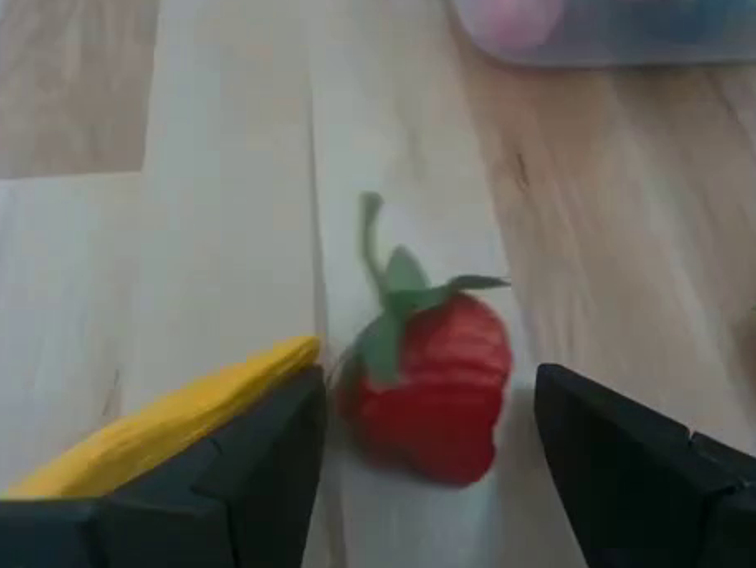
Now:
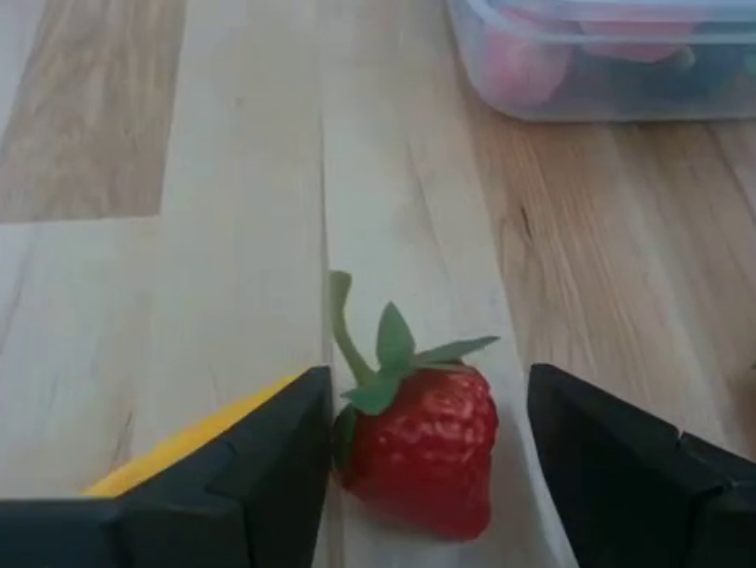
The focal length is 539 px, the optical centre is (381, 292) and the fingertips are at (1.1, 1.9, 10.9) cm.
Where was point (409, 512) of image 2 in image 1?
[409, 453]
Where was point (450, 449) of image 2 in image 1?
[460, 389]
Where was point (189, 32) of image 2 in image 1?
out of view
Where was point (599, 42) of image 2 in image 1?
out of view
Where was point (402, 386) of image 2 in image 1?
[409, 329]
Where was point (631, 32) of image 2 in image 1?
out of view
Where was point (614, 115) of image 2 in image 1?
[613, 58]
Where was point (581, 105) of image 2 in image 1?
[579, 47]
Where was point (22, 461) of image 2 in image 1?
[8, 420]
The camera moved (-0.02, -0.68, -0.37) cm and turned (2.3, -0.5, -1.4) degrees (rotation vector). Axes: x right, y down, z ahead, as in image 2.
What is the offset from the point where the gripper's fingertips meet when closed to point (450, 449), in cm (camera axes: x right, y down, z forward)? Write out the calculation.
Same point in image 1: (460, 389)
Lens distortion: small
Without the rotation = (460, 389) rotated by (-2.3, 0.5, 1.4) degrees = (463, 414)
Disparity in y = 414 - 449 = -35 px
Pixels from centre = 414 - 292 = 122 px
Depth = (focal length * move down - pixels from centre * move ahead) / disparity = (539 * (-0.68) - 122 * (-0.37)) / (-35) = (-366.52 - (-45.14)) / (-35) = -321.38 / (-35) = 9.2 cm
Right of the camera = (x - centre x) * depth / focal length = (450 - 381) * 9.2 / 539 = 1.2 cm
Down from the camera = (y - centre y) * depth / focal length = (449 - 292) * 9.2 / 539 = 2.7 cm
From the fingertips = (right, down, depth) - fingertips = (1.2, 2.7, 9.2) - (1.1, 1.9, 10.9) = (0.1, 0.8, -1.7) cm
Would closing now pinch that exact spot? yes
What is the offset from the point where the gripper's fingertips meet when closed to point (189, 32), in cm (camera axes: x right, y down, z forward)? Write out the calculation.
Same point in image 1: out of view, so can't triangulate
Depth by eye: about 17.6 cm
Right of the camera = (x - centre x) * depth / focal length = (189 - 381) * 17.6 / 539 = -6.3 cm
Down from the camera = (y - centre y) * depth / focal length = (32 - 292) * 17.6 / 539 = -8.5 cm
From the fingertips = (right, down, depth) - fingertips = (-6.3, -8.5, 17.6) - (1.1, 1.9, 10.9) = (-7.4, -10.4, 6.7) cm
Would closing now pinch that exact spot? no
